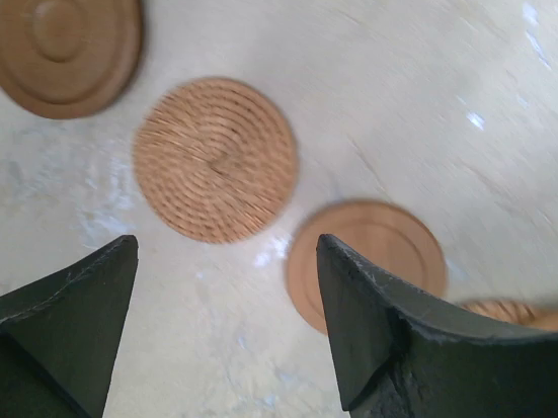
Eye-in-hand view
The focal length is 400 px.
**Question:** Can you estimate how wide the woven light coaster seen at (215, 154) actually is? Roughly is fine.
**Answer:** roughly 9 centimetres

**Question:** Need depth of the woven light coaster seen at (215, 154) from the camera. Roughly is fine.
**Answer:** Around 23 centimetres.

